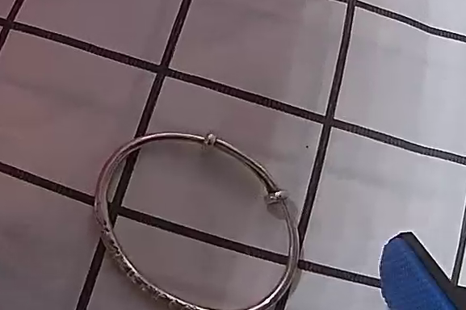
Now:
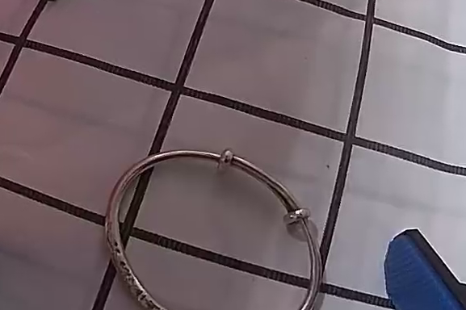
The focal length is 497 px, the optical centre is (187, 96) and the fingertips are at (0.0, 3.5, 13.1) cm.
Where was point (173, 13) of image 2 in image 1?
out of view
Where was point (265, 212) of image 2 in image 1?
[246, 191]
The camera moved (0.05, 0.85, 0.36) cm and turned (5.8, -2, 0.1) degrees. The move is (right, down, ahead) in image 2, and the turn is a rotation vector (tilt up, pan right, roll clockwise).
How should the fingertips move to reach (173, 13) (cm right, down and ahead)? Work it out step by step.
Same point in image 1: out of view, so can't triangulate
Estimated depth ≈ 14.0 cm
Right of the camera = (x - centre x) · depth / focal length = (173 - 187) · 14.0 / 497 = -0.4 cm
Down from the camera = (y - centre y) · depth / focal length = (13 - 96) · 14.0 / 497 = -2.3 cm
From the fingertips = (right, down, depth) - fingertips = (-0.4, -2.3, 14.0) - (0.0, 3.5, 13.1) = (-0.4, -5.8, 0.9) cm
Would the fingertips close on that exact spot? no
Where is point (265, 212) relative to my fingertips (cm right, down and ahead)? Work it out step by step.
Same point in image 1: (246, 191)
Lens distortion: small
Corrected for the turn = (246, 191) rotated by (-5.8, 2, -0.1) degrees = (266, 245)
Disparity in y = 245 - 212 = 33 px
Pixels from centre = 245 - 96 = 149 px
Depth = (focal length · move down - pixels from centre · move ahead) / disparity = (497 · 0.85 - 149 · 0.36) / 33 = (422.45 - 53.64) / 33 = 368.81 / 33 = 11.2 cm
Right of the camera = (x - centre x) · depth / focal length = (265 - 187) · 11.2 / 497 = 1.8 cm
Down from the camera = (y - centre y) · depth / focal length = (212 - 96) · 11.2 / 497 = 2.6 cm
From the fingertips = (right, down, depth) - fingertips = (1.8, 2.6, 11.2) - (0.0, 3.5, 13.1) = (1.8, -0.9, -1.9) cm
Would the fingertips close on that exact spot? maybe
